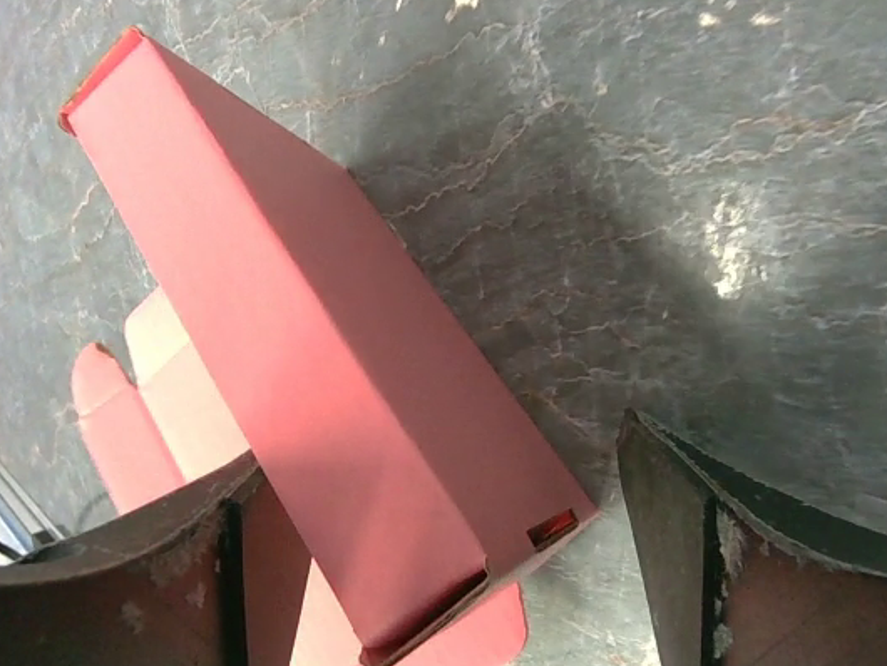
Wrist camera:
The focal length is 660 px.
Q: Sideways, where's the paper box near (422, 487) compared to the fingertips? Report lengths in mm.
A: 7 millimetres left
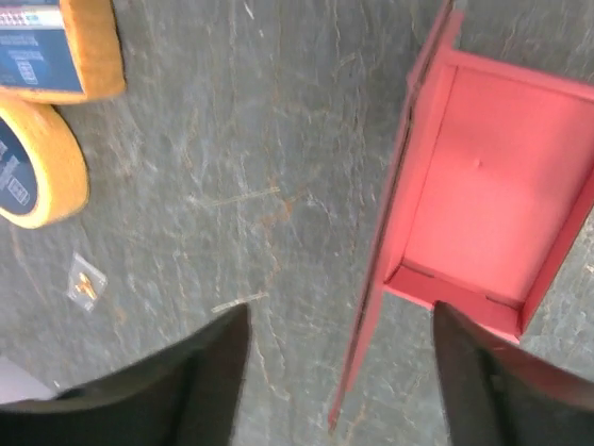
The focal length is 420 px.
Q: Sideways, where's the yellow tape roll near (38, 146) compared to the fingertips?
A: 226 millimetres left B: 226 millimetres right
A: A
